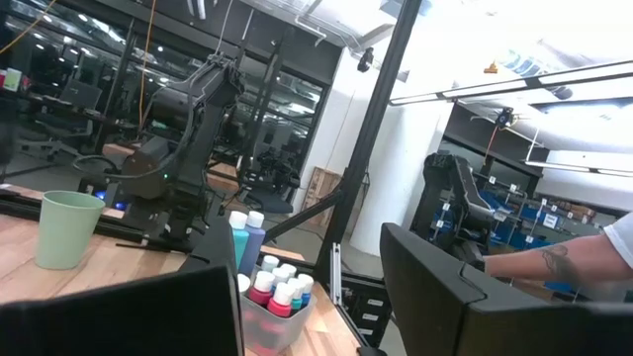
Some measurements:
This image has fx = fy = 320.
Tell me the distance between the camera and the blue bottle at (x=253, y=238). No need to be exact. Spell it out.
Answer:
Five hundred forty-seven millimetres
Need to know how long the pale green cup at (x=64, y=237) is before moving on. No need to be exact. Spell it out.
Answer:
One hundred twenty-two millimetres
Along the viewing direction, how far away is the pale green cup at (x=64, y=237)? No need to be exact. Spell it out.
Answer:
Four hundred seventy-four millimetres
